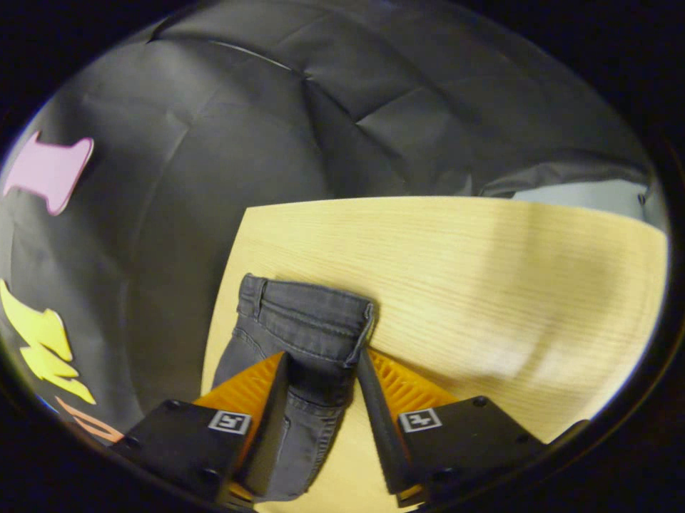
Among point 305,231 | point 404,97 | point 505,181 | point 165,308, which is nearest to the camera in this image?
point 305,231

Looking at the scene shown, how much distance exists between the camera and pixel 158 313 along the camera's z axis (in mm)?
344

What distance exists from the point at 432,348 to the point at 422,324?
17 millimetres

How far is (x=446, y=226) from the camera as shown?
0.128 metres

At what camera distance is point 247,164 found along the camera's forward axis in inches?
16.94

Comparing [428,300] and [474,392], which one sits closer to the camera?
[474,392]

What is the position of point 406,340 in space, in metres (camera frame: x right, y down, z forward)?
(0.039, 0.056, 0.125)

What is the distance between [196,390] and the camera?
404 millimetres

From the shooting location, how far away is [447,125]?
1.708 feet

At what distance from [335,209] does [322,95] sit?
51.2cm

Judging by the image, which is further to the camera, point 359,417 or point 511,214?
point 359,417

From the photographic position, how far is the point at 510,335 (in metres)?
0.084

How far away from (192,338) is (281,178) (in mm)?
461

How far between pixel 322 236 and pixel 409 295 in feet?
0.381

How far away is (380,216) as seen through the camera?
0.170 meters

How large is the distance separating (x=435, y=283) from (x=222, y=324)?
390 mm

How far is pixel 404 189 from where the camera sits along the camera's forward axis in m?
0.784

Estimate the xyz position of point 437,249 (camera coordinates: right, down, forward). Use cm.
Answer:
(5.7, -0.5, 12.9)

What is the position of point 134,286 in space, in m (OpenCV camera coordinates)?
(-0.398, 0.062, 0.302)

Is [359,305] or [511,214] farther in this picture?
[359,305]

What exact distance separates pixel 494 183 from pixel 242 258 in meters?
0.834

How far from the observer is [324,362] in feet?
0.427

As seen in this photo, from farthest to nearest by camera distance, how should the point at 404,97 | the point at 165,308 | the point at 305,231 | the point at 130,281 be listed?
the point at 404,97 → the point at 165,308 → the point at 130,281 → the point at 305,231
